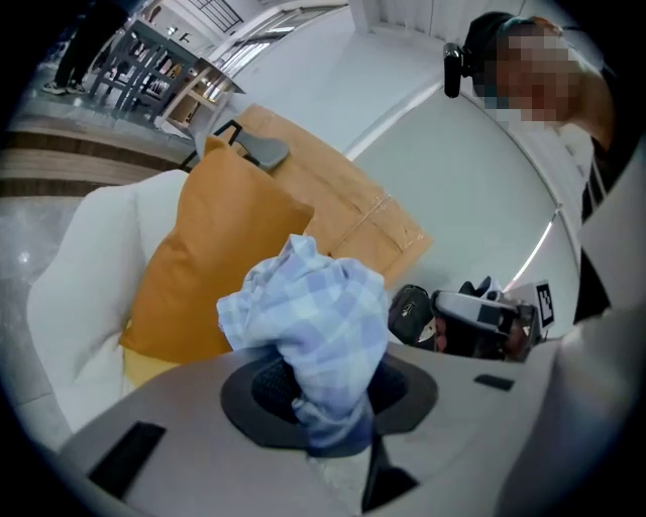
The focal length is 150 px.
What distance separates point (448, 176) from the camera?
2.960 feet

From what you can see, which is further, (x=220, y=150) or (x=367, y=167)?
(x=367, y=167)

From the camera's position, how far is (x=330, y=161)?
36.77 inches

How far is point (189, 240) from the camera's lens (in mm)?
222

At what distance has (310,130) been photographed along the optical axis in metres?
0.97

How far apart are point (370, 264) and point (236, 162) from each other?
2.810ft

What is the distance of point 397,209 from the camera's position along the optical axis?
86.9cm

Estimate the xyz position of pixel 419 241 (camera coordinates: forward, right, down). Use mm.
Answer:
(856, 588, -110)

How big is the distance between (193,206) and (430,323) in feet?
4.92

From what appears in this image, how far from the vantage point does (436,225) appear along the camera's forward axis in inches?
38.43

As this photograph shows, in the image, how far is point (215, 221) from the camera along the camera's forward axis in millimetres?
257

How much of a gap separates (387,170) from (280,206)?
3.442 feet

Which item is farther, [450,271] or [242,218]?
[450,271]

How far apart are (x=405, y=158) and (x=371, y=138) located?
301 millimetres

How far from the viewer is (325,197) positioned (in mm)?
964

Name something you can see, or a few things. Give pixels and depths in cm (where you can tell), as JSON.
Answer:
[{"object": "cloth", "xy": [308, 324]}, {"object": "cushion", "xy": [211, 263], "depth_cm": 24.0}, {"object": "seat", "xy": [91, 273]}]

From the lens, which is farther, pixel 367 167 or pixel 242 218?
pixel 367 167

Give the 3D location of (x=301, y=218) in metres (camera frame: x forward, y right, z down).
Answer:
(0.415, -0.066, -0.115)
